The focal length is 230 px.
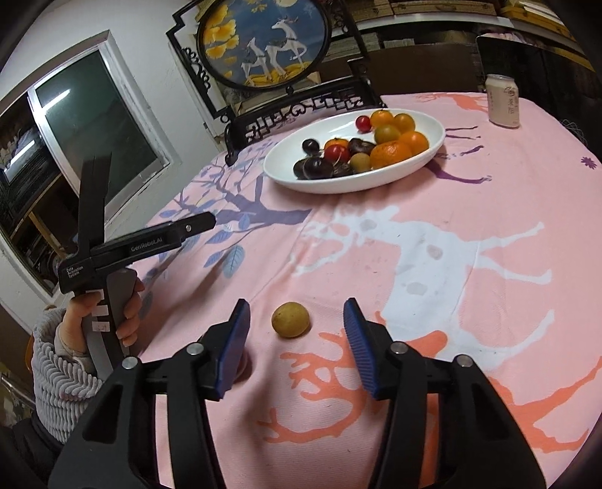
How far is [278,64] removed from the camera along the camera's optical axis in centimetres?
40.5

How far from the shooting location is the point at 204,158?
4.422 ft

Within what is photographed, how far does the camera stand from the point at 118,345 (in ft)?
0.527

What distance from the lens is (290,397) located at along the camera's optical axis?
0.398ft

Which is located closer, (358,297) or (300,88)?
(358,297)

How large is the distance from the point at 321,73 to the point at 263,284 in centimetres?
127.0

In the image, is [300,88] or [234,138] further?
[300,88]

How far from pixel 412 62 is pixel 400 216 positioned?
1.082m

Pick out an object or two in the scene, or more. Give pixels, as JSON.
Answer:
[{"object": "grey knit sleeve", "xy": [64, 380]}]

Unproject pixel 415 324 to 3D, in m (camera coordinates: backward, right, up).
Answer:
(-0.125, 0.073, -0.049)

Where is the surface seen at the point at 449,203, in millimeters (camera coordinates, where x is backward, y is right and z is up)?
(-182, 142, 39)

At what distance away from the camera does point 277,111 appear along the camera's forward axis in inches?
19.29

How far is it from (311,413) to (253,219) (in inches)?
8.92

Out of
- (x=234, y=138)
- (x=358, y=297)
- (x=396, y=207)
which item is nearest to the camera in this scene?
(x=358, y=297)

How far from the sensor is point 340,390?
115 millimetres

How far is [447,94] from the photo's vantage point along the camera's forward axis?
0.406 m

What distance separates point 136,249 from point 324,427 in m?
0.181

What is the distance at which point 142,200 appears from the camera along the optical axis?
110.2 cm
